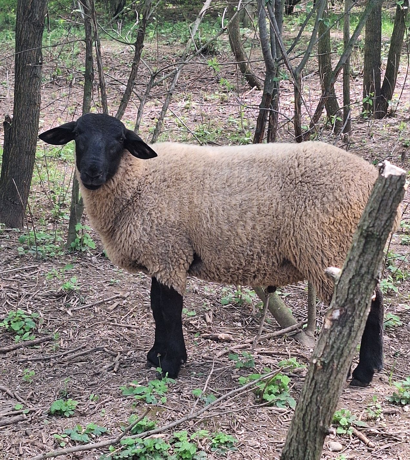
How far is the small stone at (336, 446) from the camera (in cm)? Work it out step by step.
Opposite edges: (327, 446), (343, 446)
Physical size ≈ 11.0 cm
Apparent size = 343 − 327 = 16 px
Focal length ≈ 510 px
Distance = focal length × physical size ÷ apparent size = 510 × 11.0 ÷ 16 = 350.6 cm
